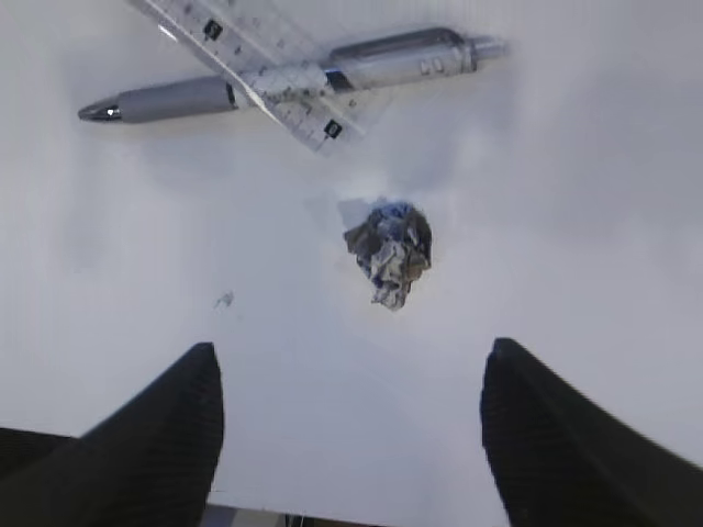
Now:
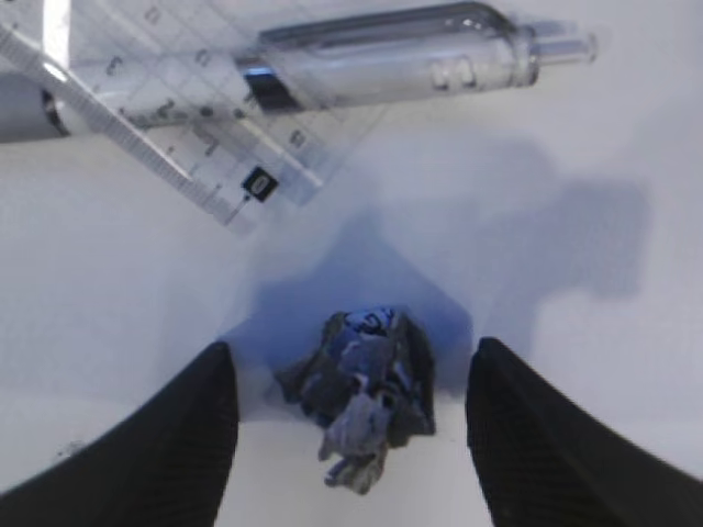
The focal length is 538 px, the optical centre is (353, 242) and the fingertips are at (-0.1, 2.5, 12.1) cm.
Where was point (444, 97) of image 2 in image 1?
[428, 79]
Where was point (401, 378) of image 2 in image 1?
[412, 237]
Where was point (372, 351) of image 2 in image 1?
[396, 226]
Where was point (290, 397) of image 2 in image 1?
[351, 248]
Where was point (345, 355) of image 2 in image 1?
[380, 226]
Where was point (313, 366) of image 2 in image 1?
[363, 230]
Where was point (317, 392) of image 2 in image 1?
[365, 244]
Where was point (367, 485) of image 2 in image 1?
[395, 303]
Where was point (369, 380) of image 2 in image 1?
[393, 238]
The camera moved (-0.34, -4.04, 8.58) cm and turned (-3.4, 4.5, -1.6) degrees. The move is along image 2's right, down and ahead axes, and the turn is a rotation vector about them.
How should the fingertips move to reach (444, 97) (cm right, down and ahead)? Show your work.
Match in image 1: (428, 79)
Lens distortion: small
Corrected for the turn = (428, 79) rotated by (3.4, -4.5, 1.6) degrees = (391, 47)
Parallax in x = 391 - 444 = -53 px
Pixels from centre = 391 - 353 = 38 px
Depth = (focal length × move right - pixels from centre × move ahead) / parallax = (538 × (-0.34) - 38 × 8.58) / (-53) = (-182.92 - 326.04) / (-53) = -508.96 / (-53) = 9.6 cm
Right of the camera = (x - centre x) × depth / focal length = (444 - 353) × 9.6 / 538 = 1.6 cm
Down from the camera = (y - centre y) × depth / focal length = (97 - 242) × 9.6 / 538 = -2.6 cm
From the fingertips = (right, down, depth) - fingertips = (1.6, -2.6, 9.6) - (-0.1, 2.5, 12.1) = (1.7, -5.1, -2.5) cm
Between the fingers? no
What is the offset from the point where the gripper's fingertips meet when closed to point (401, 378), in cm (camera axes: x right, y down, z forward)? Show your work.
Match in image 1: (412, 237)
Lens distortion: small
Corrected for the turn = (412, 237) rotated by (3.4, -4.5, 1.6) degrees = (370, 206)
Parallax in y = 206 - 378 = -172 px
Pixels from centre = 206 - 242 = -36 px
Depth = (focal length × move down - pixels from centre × move ahead) / parallax = (538 × (-4.04) - (-36) × 8.58) / (-172) = (-2173.52 - (-308.88)) / (-172) = -1864.64 / (-172) = 10.8 cm
Right of the camera = (x - centre x) × depth / focal length = (401 - 353) × 10.8 / 538 = 1.0 cm
Down from the camera = (y - centre y) × depth / focal length = (378 - 242) × 10.8 / 538 = 2.7 cm
From the fingertips = (right, down, depth) - fingertips = (1.0, 2.7, 10.8) - (-0.1, 2.5, 12.1) = (1.1, 0.2, -1.3) cm
Between the fingers? yes
